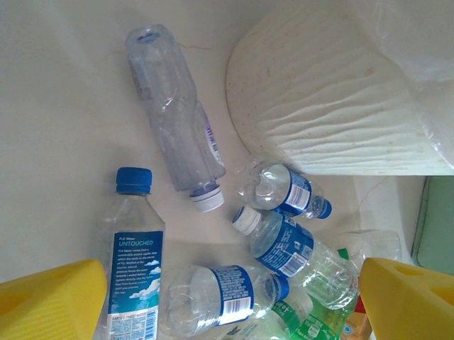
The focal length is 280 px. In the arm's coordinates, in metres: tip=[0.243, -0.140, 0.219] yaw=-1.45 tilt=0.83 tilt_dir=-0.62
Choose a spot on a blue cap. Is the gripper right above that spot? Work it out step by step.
Blue cap: pixel (133, 180)
Where the gripper would land: (118, 236)
Gap right in the image ≈ 0.014 m
Gap up in the image ≈ 0.046 m
Image right, in the arm's axes = (cos(yaw), sin(yaw)) = (cos(-1.45), sin(-1.45)) = (0.121, -0.993)
Image up, in the arm's axes = (-sin(yaw), cos(yaw)) = (0.993, 0.121)
Move = gap right × image right + gap up × image up = 0.014 × (0.121, -0.993) + 0.046 × (0.993, 0.121) = (0.047, -0.008) m
Goal = tip + move = (0.243, -0.140) + (0.047, -0.008) = (0.290, -0.148) m
Distance to move = √(0.047² + (-0.008)²) = 0.048 m
Lined up (within 0.02 m)? 0.048 ≥ 0.02, so no
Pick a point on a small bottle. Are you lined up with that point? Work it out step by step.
Small bottle: pixel (203, 297)
Where the gripper would land: (118, 236)
Gap right in the image ≈ 0.077 m
Gap up in the image ≈ -0.060 m
Image right, in the arm's axes = (cos(yaw), sin(yaw)) = (cos(-1.45), sin(-1.45)) = (0.121, -0.993)
Image up, in the arm's axes = (-sin(yaw), cos(yaw)) = (0.993, 0.121)
Move = gap right × image right + gap up × image up = 0.077 × (0.121, -0.993) + (-0.060) × (0.993, 0.121) = (-0.050, -0.084) m
Goal = tip + move = (0.243, -0.140) + (-0.050, -0.084) = (0.193, -0.224) m
Distance to move = √((-0.050)² + (-0.084)²) = 0.098 m
Lined up (within 0.02 m)? 0.098 ≥ 0.02, so no
